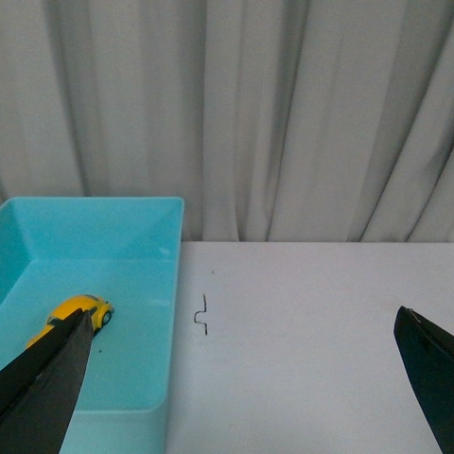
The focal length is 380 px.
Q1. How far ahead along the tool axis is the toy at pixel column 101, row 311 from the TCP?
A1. 253 mm.

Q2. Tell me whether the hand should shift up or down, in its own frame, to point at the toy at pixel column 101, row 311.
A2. Down.

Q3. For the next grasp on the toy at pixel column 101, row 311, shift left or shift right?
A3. Left.

